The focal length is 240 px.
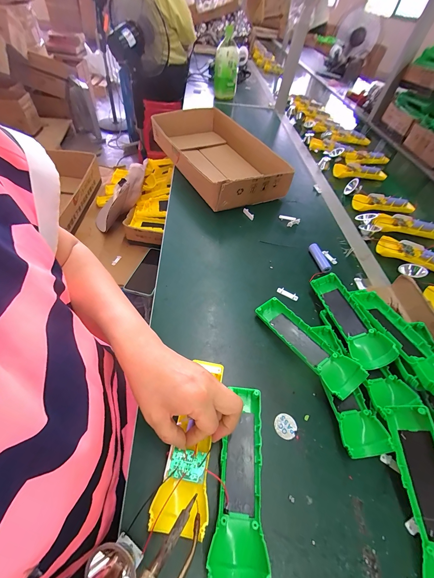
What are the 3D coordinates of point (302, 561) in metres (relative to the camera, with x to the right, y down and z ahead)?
(0.080, 0.254, 0.227)

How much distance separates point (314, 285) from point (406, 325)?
0.450ft

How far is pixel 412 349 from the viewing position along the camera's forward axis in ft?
1.056

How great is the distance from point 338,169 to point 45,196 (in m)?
0.780

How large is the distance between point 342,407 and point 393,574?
141 millimetres

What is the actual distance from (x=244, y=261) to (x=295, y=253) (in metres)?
0.111

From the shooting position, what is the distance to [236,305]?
1.329 ft

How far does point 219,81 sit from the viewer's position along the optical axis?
1.048 m

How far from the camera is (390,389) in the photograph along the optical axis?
0.315 metres

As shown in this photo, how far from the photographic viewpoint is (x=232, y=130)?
0.749m

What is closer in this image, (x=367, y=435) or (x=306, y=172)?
(x=367, y=435)

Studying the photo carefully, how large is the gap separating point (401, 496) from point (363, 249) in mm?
416

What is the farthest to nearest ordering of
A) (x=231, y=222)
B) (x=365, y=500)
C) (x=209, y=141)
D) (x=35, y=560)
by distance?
(x=209, y=141), (x=231, y=222), (x=365, y=500), (x=35, y=560)

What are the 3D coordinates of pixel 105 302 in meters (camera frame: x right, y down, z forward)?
(-0.123, 0.015, 0.269)

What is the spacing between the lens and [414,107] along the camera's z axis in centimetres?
101.5

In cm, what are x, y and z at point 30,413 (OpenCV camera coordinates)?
(-11.1, 7.5, 14.6)

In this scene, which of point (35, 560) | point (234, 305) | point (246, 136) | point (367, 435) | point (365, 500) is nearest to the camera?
point (35, 560)

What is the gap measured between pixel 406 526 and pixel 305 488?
0.337 feet

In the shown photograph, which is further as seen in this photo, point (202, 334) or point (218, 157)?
point (218, 157)

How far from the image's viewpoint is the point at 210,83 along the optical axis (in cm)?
132.7

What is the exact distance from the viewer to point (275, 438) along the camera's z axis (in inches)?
11.35

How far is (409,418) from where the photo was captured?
0.281 m

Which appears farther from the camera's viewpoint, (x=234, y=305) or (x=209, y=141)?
(x=209, y=141)
